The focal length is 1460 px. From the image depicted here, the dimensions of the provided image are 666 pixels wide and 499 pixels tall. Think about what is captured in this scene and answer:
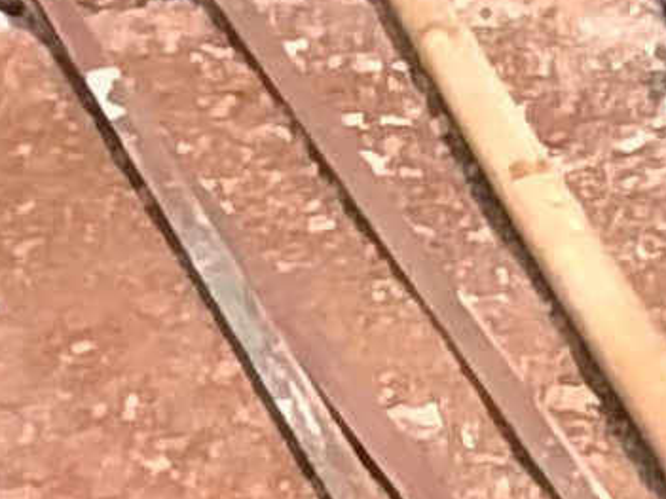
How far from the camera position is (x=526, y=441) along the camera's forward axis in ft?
4.380

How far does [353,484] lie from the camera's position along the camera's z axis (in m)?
1.282

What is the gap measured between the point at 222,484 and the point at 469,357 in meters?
0.264

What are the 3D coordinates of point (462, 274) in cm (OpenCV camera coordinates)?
(13.4, 2.6, 150.9)

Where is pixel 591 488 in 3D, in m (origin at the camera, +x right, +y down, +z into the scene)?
(0.229, 0.212, 1.284)

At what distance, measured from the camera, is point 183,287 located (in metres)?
1.509

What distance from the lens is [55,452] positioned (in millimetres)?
1407

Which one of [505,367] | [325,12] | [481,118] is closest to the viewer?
[505,367]

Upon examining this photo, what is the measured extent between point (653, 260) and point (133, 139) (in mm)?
558

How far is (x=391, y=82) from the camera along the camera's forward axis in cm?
174.0

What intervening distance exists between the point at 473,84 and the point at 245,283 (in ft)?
1.197

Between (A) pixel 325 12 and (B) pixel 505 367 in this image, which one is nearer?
(B) pixel 505 367

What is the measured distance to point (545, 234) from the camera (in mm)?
1435

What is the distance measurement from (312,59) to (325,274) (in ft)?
1.170

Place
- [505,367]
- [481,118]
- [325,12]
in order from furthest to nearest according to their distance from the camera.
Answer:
[325,12] → [481,118] → [505,367]

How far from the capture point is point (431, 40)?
65.51 inches

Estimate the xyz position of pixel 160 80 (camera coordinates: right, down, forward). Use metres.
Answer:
(-0.206, -0.201, 1.761)

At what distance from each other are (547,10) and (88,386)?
764mm

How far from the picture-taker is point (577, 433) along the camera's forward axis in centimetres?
135.7

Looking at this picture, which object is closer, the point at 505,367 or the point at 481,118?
the point at 505,367

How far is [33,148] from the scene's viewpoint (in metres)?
1.696

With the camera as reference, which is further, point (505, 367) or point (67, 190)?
point (67, 190)

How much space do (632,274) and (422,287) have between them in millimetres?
216
